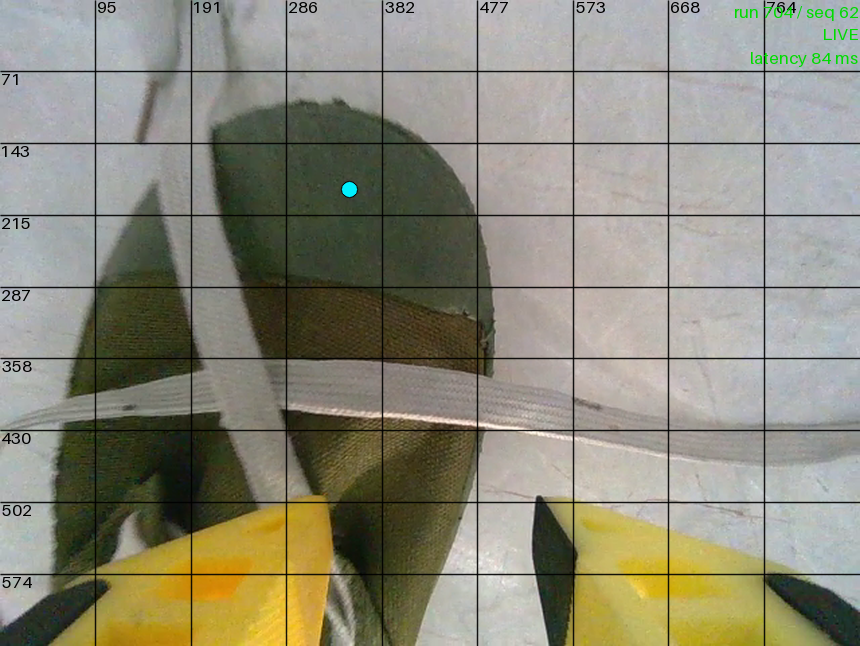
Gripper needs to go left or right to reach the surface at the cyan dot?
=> left
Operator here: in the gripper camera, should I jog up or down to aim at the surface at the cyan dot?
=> up
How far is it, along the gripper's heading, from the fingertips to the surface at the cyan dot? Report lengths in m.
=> 0.039
